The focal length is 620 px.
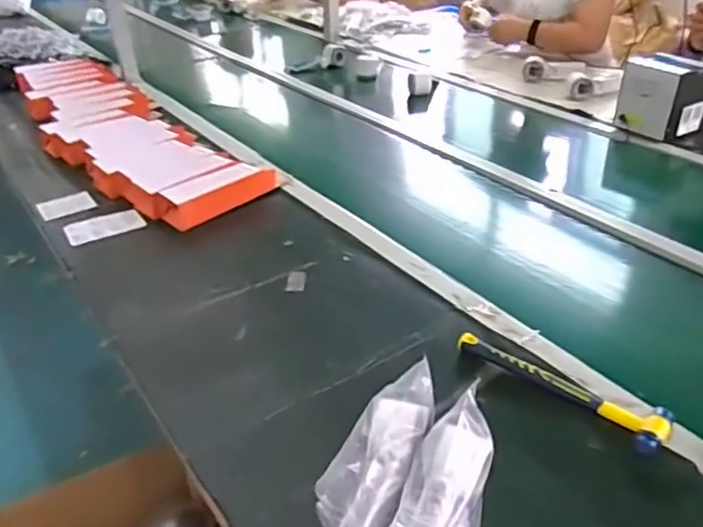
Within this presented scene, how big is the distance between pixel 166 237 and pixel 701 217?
1.35 m

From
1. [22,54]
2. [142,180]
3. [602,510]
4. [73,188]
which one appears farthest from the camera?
[22,54]

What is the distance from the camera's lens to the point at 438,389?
76.8cm

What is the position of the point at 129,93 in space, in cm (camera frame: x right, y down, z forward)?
(-53.6, -40.8, 148.9)

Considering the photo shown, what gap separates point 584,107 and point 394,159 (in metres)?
1.08

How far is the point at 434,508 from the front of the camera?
0.53 metres

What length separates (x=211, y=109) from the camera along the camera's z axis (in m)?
2.48

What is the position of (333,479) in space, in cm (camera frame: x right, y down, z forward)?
(-1.6, 19.2, 55.0)

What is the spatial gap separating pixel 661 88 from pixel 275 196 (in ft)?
2.65

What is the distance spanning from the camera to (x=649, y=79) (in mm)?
1259

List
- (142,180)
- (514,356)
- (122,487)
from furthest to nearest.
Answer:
(142,180)
(122,487)
(514,356)

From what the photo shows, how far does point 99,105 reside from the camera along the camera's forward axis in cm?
145.1

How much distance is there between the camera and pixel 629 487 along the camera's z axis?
0.59m

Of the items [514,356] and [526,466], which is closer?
[526,466]

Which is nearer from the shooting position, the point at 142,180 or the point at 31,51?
the point at 142,180

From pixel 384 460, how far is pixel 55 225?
2.550 feet

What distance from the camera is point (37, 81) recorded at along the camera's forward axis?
1595 mm

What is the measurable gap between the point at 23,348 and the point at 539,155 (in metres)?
1.93

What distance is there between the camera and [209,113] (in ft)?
8.04

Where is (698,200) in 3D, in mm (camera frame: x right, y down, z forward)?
(900, -164, 1602)

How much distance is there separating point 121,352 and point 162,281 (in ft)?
0.46

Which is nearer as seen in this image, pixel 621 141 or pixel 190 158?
pixel 190 158

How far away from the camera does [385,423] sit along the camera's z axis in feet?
1.91
